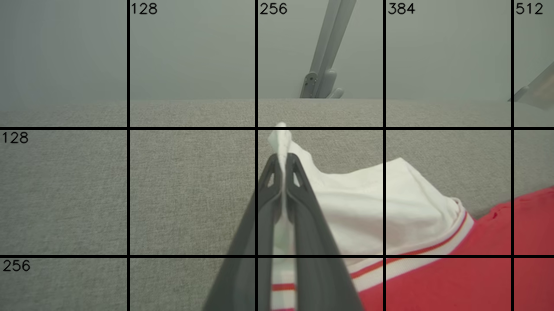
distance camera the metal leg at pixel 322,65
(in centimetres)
58.3 centimeters
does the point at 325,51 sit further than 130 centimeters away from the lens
no
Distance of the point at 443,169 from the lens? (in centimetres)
22.0 centimeters
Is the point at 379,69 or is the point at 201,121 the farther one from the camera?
the point at 379,69
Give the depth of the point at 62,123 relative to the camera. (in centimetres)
19.8 centimeters
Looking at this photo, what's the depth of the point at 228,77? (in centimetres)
54.6 centimeters
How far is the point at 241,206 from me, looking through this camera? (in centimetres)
16.1 centimeters
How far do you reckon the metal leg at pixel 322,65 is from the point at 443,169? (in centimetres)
44.6 centimeters
